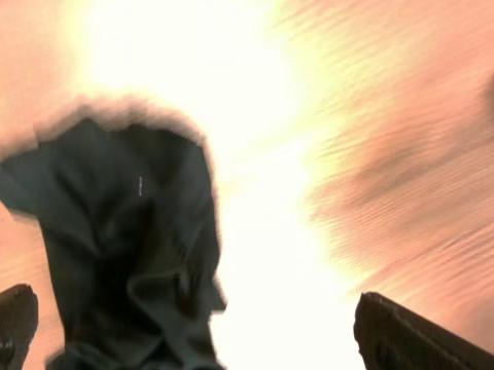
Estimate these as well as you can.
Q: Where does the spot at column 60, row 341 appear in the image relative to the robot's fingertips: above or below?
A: below
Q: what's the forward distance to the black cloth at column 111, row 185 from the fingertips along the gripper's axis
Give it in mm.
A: 190
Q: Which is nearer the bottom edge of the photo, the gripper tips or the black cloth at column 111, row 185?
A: the gripper tips
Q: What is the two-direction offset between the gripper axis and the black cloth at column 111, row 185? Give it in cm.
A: left 7.5, down 5.5
